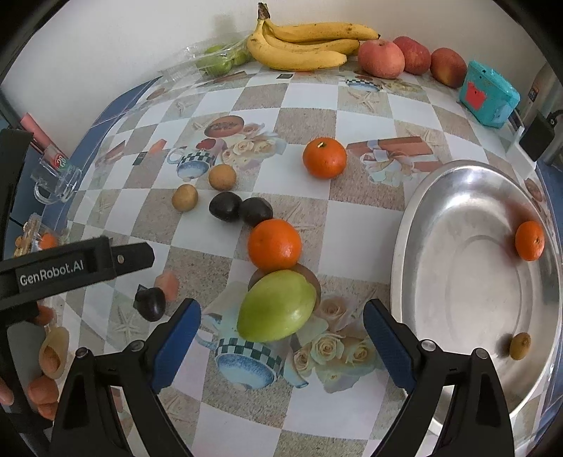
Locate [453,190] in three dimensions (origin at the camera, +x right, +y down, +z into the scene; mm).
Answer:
(149, -45, 138)

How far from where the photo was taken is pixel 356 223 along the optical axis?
6.33 inches

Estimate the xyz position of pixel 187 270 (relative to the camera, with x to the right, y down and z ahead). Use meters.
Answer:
(-0.079, 0.024, 0.171)

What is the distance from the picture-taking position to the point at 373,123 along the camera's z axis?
0.636 ft

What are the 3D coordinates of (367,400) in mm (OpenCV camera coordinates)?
(61, 112, 113)

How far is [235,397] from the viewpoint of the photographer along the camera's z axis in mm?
128

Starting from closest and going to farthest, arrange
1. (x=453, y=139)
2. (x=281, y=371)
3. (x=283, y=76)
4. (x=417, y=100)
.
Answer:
1. (x=281, y=371)
2. (x=453, y=139)
3. (x=417, y=100)
4. (x=283, y=76)

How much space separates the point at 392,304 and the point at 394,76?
318 mm

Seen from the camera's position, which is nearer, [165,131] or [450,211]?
[450,211]

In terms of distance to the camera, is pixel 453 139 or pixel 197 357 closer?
pixel 197 357

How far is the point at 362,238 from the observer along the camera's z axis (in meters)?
0.156

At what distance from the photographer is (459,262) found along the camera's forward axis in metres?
0.133

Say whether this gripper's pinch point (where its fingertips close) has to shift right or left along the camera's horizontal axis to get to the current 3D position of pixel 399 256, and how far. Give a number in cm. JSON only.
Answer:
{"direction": "right", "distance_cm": 7.0}

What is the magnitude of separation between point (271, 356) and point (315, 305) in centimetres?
4.8

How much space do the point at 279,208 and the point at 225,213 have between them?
0.045 m

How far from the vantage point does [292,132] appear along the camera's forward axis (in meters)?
0.206

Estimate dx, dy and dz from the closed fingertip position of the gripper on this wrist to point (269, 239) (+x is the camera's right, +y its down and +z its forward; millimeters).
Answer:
(-8, -38, 6)

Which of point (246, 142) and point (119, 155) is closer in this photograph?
point (246, 142)

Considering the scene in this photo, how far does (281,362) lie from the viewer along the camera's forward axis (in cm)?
13.4

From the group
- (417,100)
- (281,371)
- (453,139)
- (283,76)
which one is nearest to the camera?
(281,371)

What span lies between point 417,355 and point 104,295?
10.93 inches

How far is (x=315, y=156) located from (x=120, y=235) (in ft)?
0.745

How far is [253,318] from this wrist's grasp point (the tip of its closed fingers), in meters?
0.021

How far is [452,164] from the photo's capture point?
12.8 cm

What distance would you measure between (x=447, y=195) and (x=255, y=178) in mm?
173

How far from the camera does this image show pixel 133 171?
238 mm

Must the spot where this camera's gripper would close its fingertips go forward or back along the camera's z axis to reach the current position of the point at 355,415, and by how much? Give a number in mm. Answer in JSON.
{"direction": "back", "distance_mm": 19}
